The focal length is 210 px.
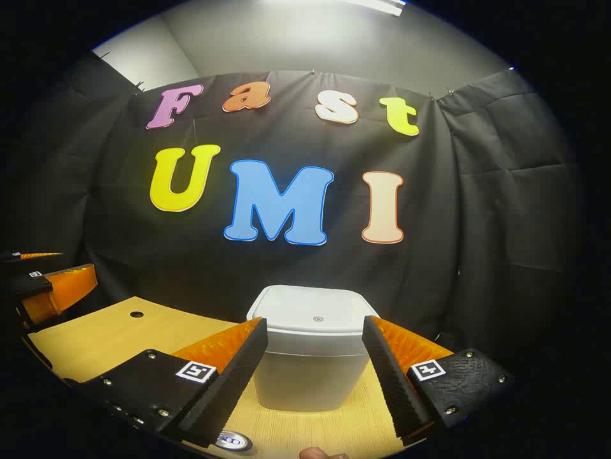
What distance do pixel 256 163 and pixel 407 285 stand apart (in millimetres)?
757

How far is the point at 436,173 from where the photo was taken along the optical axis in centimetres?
68.5

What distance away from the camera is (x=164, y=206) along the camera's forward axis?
2.028 feet

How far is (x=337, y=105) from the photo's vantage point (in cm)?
69.1

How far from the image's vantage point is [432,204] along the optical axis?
0.685 meters

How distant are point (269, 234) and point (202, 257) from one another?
26.0 centimetres

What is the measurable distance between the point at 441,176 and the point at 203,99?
110.7cm

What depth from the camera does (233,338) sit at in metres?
0.109

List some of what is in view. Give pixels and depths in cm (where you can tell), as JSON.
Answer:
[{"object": "pale wooden table", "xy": [105, 331]}, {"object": "can", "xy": [232, 440]}, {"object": "white bin", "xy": [309, 357], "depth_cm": 21.8}]

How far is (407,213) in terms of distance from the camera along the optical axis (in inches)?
27.18

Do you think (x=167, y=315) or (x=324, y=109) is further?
(x=324, y=109)

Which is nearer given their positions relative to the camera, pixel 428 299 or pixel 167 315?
pixel 167 315

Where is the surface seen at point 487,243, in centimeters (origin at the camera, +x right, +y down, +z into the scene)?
(69.5, 5.3, 54.1)

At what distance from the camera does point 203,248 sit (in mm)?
639

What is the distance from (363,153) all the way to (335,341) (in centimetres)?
69.5

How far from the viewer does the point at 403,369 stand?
67 millimetres

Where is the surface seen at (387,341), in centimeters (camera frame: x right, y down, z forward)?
(5.0, 7.9, 10.0)
